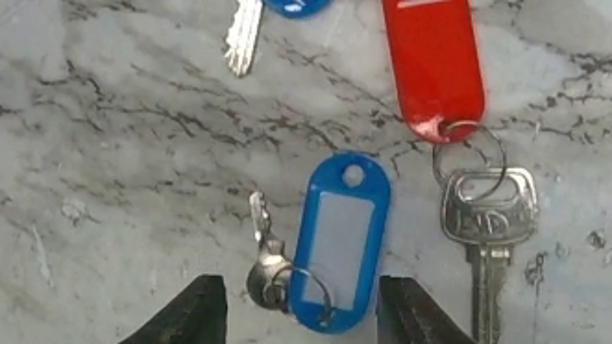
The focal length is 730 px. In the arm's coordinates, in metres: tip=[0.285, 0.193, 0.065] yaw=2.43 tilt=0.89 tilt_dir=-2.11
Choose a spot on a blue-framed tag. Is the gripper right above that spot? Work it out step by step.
Blue-framed tag: at (341, 239)
Going straight down, the gripper lands at: (341, 265)
Error right in the picture ≈ -0.001 m
Error up in the picture ≈ 0.007 m
Picture right, in the arm's axes = (cos(yaw), sin(yaw)) = (cos(2.43), sin(2.43)) = (-0.757, 0.653)
Picture up, in the arm's axes = (-sin(yaw), cos(yaw)) = (-0.653, -0.757)
Move = error right × picture right + error up × picture up = -0.001 × (-0.757, 0.653) + 0.007 × (-0.653, -0.757) = (-0.004, -0.006) m
Goal = tip + move = (0.285, 0.193) + (-0.004, -0.006) = (0.281, 0.187) m
Length of the move = √((-0.004)² + (-0.006)²) = 0.007 m
Lined up (within 0.02 m)? 0.007 < 0.02, so yes
